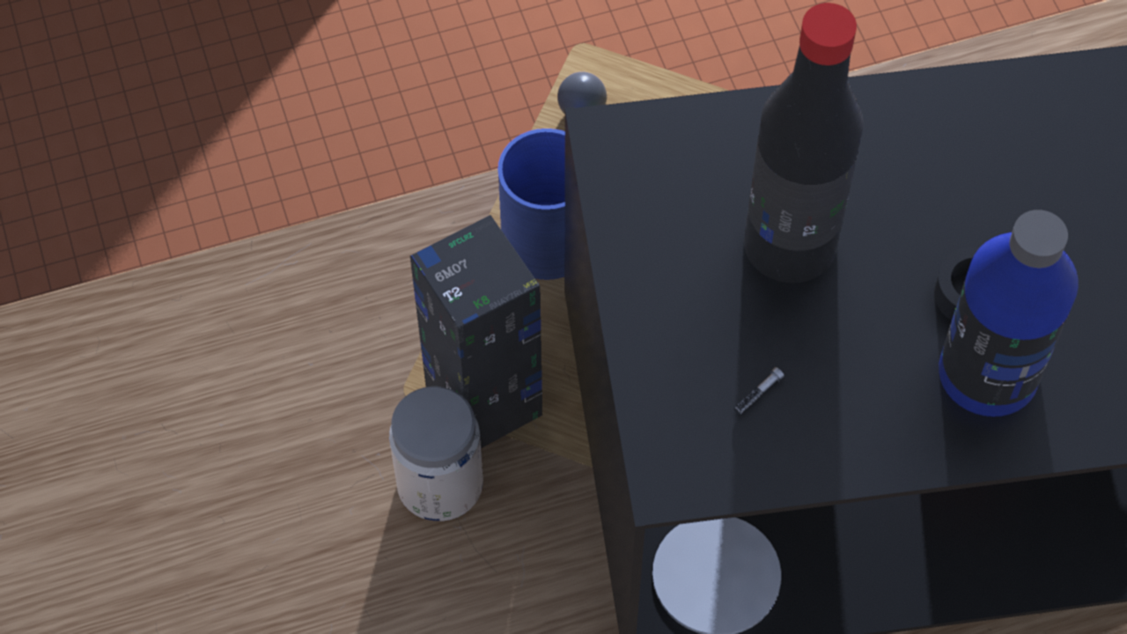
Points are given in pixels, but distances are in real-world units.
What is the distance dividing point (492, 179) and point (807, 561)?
401 mm

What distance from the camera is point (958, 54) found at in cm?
175.1

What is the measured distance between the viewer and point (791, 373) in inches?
52.26

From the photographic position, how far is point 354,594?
4.984 feet

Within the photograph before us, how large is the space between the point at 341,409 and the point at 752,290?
0.380 metres

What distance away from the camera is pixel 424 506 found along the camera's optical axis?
1522 mm

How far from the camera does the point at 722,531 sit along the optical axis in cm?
153.2

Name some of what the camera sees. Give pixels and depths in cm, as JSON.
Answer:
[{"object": "bottle", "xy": [1009, 316], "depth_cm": 121.2}, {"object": "coaster", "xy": [717, 576], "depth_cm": 151.5}]

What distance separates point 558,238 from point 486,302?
0.633 feet

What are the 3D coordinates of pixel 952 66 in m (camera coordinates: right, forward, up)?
(0.263, 1.442, 0.169)

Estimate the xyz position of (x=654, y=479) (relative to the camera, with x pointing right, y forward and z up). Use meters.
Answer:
(0.055, 1.292, -0.098)

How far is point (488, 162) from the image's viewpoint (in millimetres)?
2537

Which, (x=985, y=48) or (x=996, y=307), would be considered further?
(x=985, y=48)

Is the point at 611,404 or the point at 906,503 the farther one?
the point at 906,503

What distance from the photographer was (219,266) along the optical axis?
165.2 cm

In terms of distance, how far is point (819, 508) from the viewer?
1.545m

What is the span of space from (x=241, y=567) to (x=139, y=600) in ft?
0.247
